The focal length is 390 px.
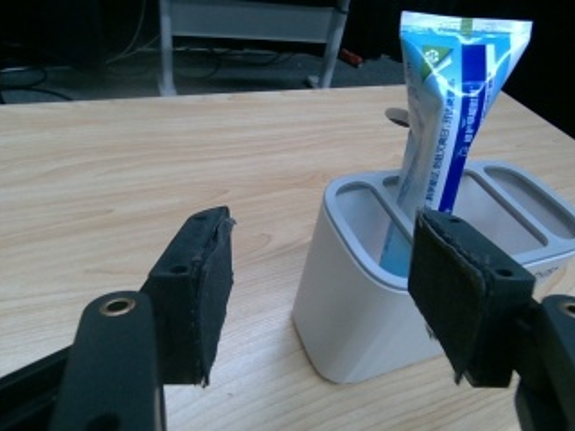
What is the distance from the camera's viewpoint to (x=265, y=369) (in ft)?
0.809

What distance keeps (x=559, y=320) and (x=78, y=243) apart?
30.1 cm

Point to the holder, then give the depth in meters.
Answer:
(369, 315), 0.187 meters

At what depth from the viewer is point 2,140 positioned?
0.349 m

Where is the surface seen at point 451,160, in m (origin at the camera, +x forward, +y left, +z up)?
(0.180, -0.076, 0.025)

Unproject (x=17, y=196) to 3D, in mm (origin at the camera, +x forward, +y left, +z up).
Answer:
(308, 218, 15)

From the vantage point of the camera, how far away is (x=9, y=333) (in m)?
0.233

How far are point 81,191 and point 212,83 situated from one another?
60.76 inches

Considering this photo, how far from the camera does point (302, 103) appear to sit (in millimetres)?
496

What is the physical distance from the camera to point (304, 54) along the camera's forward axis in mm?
2100

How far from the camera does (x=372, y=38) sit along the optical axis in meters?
2.112

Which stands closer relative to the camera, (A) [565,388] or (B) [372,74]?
(A) [565,388]

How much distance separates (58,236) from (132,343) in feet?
0.901

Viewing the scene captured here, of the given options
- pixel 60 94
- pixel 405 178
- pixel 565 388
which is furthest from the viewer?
pixel 60 94

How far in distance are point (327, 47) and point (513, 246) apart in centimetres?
166.7

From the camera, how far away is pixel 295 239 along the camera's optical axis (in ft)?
1.081

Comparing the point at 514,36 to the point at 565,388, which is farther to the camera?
the point at 514,36

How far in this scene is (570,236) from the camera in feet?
0.731
